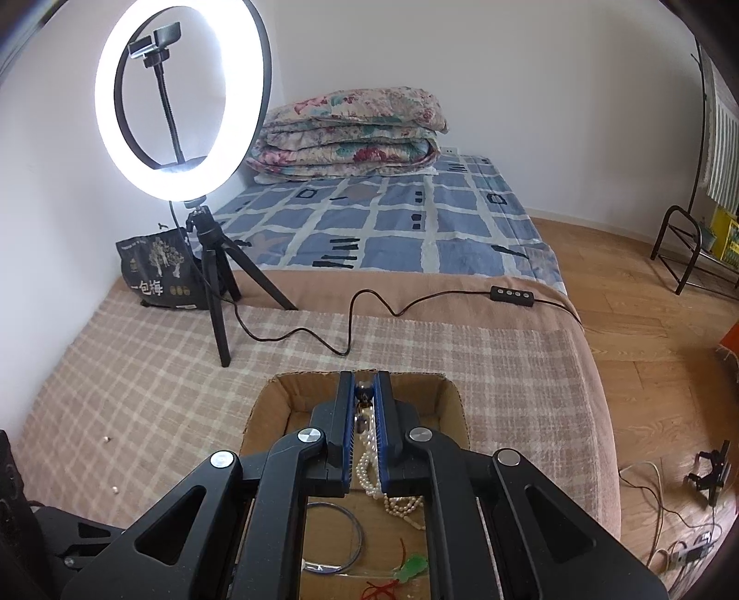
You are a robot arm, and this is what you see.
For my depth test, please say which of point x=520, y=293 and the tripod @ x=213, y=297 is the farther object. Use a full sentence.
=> Ranking point x=520, y=293 and the tripod @ x=213, y=297 by depth, the farther comes out as point x=520, y=293.
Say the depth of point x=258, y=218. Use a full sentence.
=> The z-distance from the camera to point x=258, y=218 is 74.2 centimeters.
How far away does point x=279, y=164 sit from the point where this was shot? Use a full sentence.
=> Looking through the camera, point x=279, y=164 is about 92.8 centimeters away.
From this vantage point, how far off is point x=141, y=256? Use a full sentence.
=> Seen from the camera, point x=141, y=256 lies at a depth of 39.9 centimeters.
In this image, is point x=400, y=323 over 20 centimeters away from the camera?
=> yes
